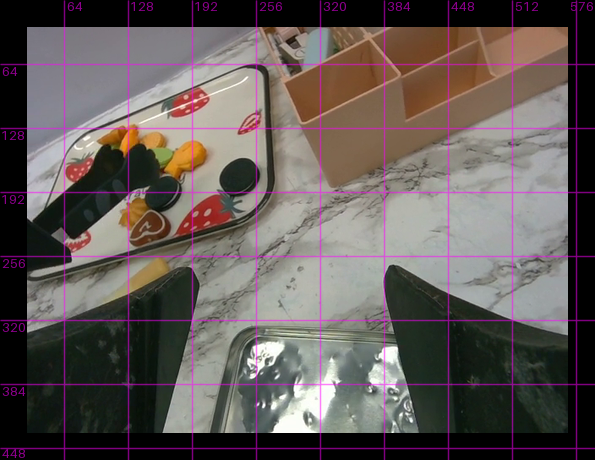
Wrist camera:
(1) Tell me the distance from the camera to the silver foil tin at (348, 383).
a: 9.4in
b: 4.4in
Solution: a
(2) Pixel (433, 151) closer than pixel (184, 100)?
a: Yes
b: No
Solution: a
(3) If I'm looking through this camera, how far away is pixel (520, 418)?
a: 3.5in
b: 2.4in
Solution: b
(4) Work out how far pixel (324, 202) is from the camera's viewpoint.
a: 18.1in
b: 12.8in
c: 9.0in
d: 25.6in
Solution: b
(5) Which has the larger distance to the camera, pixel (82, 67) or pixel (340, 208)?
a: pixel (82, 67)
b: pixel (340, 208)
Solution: a
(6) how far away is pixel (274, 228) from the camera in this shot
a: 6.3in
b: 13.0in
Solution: b
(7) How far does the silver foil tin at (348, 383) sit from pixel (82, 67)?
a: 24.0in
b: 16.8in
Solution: a
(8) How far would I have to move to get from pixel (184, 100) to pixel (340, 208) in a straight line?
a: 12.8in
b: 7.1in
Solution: a
